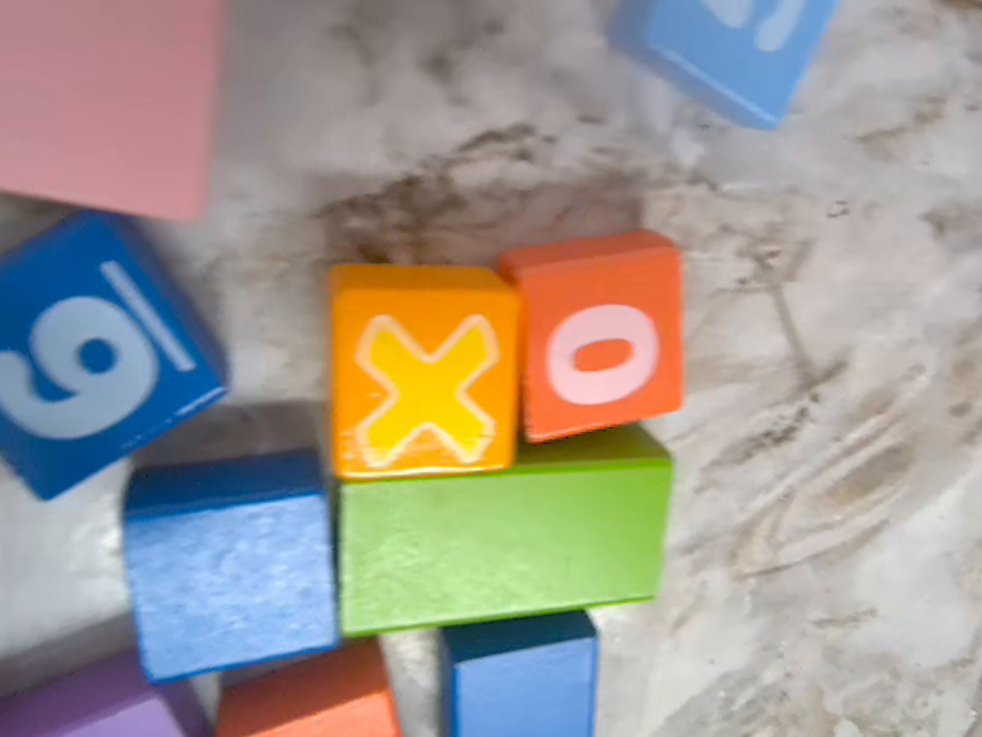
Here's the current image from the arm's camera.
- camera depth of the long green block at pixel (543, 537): 15.1 cm
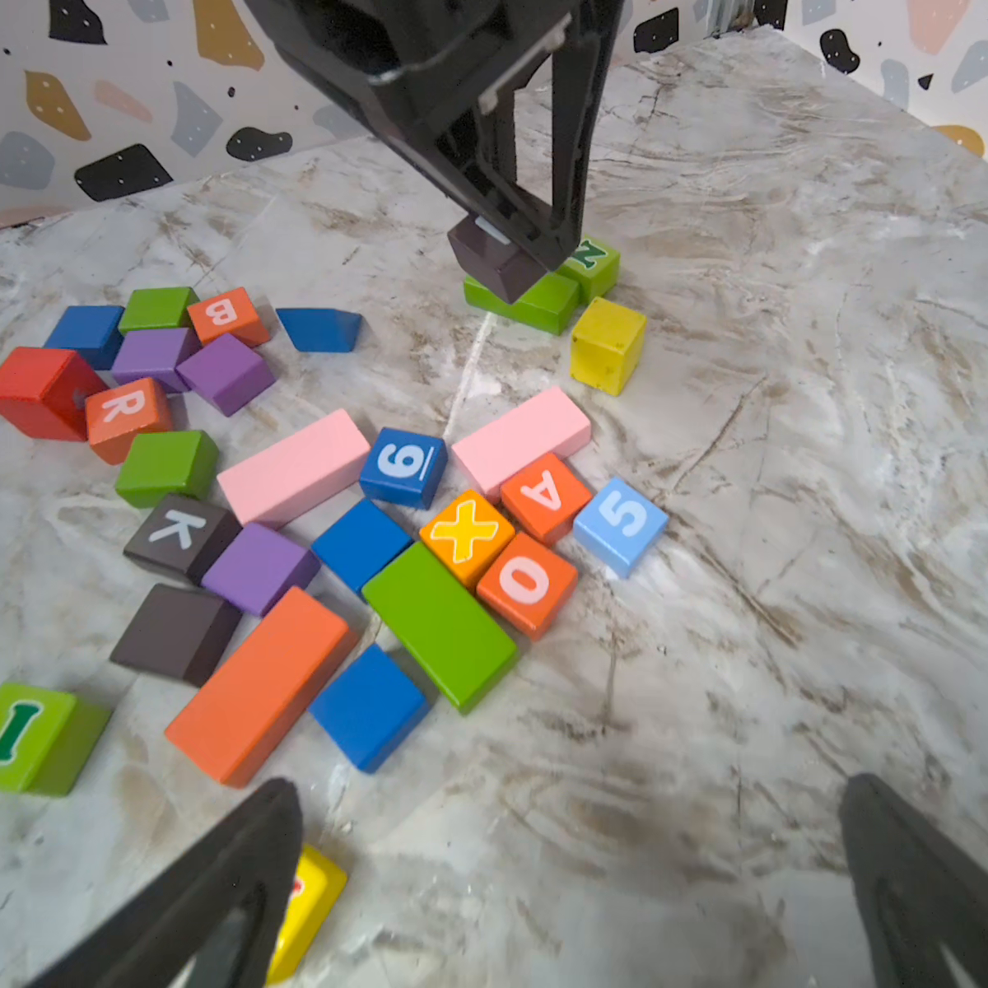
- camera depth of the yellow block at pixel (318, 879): 16.4 cm
